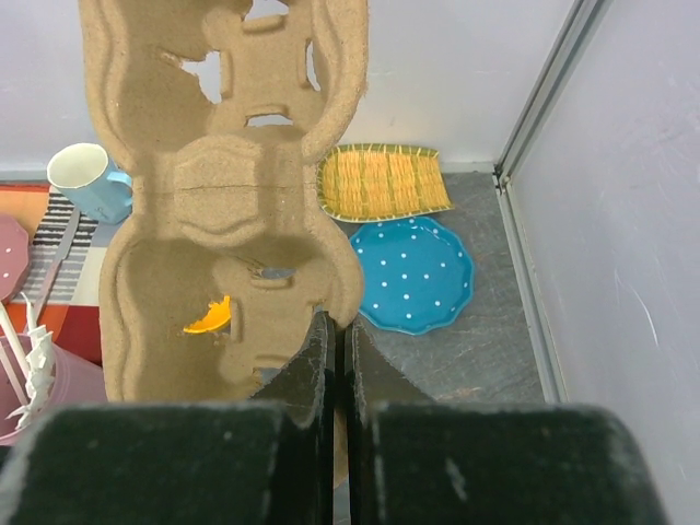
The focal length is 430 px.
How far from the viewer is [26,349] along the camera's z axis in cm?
44.2

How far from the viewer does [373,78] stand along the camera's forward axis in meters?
0.610

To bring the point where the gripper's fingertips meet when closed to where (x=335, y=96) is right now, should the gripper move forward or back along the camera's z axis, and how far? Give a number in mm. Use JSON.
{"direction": "back", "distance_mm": 21}

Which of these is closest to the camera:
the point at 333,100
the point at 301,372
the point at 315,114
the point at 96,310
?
the point at 301,372

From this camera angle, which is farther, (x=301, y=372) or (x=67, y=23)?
(x=67, y=23)

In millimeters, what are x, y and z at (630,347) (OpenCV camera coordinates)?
(300, 89, 450)

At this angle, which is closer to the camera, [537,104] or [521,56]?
[521,56]

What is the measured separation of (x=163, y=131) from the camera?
164mm

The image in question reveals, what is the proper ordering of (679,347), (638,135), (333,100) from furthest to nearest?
(638,135) > (679,347) > (333,100)

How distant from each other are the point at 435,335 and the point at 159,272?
0.491 m

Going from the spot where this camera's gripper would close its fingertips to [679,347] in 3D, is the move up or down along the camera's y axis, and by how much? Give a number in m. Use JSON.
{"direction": "down", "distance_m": 0.056}

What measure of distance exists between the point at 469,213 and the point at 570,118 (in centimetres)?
20.6

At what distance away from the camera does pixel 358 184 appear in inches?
28.09

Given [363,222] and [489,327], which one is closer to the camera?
[489,327]

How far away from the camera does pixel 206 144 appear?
138 millimetres

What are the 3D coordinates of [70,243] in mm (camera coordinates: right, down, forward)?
(-433, -32, 663)

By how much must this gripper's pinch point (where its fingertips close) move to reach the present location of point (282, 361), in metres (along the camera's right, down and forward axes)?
(-0.025, 0.020, 0.031)

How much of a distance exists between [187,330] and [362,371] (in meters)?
0.107

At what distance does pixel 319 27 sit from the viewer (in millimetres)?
130

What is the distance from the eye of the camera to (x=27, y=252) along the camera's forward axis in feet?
2.101

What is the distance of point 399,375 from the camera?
91 millimetres

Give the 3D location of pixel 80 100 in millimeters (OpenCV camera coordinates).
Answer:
(-396, -242, 628)

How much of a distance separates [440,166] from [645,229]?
378 mm

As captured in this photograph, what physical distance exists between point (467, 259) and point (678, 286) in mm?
280

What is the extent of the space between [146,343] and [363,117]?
58.7 cm

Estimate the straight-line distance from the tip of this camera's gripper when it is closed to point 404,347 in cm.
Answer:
46.4

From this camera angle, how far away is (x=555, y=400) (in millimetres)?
565
